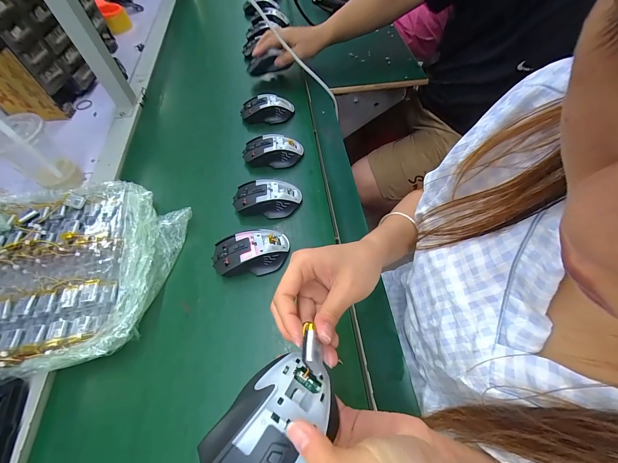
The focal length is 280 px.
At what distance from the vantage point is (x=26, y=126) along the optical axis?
459 millimetres

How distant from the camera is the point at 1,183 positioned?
0.548 metres

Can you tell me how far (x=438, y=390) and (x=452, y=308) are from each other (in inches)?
5.56

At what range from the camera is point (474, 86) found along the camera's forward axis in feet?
2.237

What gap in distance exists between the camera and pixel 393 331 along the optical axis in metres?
0.372

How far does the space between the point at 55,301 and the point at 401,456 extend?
44.4cm

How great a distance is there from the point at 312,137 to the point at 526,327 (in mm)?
513

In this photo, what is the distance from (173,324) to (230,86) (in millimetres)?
1149

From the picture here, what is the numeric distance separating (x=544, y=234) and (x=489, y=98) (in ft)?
2.119

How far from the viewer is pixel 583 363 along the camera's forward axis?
0.179 meters

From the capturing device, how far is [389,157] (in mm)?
821

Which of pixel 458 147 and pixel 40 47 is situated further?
pixel 40 47

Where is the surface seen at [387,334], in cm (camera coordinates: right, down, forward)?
(10.5, 13.7, 37.1)

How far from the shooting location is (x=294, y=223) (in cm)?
49.3

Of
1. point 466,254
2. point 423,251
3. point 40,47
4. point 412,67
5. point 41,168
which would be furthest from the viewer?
point 412,67

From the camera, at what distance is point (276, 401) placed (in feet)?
0.612

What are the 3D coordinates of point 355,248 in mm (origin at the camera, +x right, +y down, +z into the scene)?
(44, 16, 261)

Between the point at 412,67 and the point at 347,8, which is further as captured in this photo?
the point at 412,67

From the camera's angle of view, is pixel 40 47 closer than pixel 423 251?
No

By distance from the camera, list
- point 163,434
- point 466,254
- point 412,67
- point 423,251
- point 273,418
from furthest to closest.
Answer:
point 412,67 → point 163,434 → point 423,251 → point 466,254 → point 273,418

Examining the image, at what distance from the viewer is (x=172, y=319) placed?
39.6 cm

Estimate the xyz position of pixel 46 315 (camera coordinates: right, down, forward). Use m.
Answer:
(-0.344, 0.111, 0.365)

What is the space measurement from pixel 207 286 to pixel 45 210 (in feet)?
0.970
